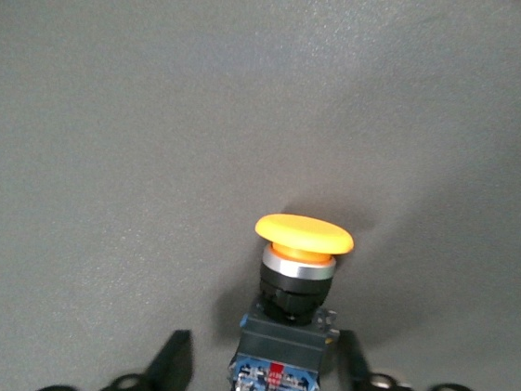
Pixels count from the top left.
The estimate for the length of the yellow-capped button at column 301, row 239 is 1.5 in.
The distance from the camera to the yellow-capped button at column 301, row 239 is 5.2 in.
